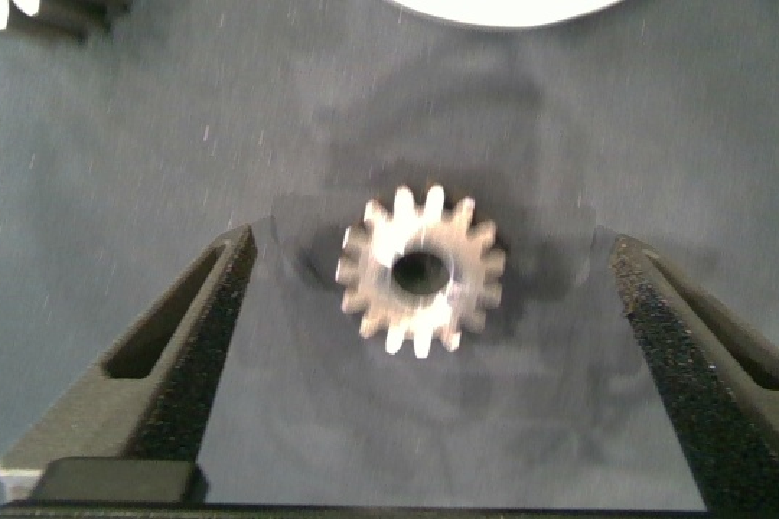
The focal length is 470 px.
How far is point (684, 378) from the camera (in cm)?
9.0
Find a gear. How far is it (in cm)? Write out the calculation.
Position in the image: (446, 274)
Edge pixels: (339, 259), (498, 279)
Span in the image = sqrt((498 - 339)^2 + (279 - 259)^2) = 160 px
True span: about 4.1 cm
Distance from the camera = focal length * true span / span in the image = 470 * 4.1 / 160 = 12.0 cm
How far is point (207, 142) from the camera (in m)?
0.133
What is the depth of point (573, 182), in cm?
13.5
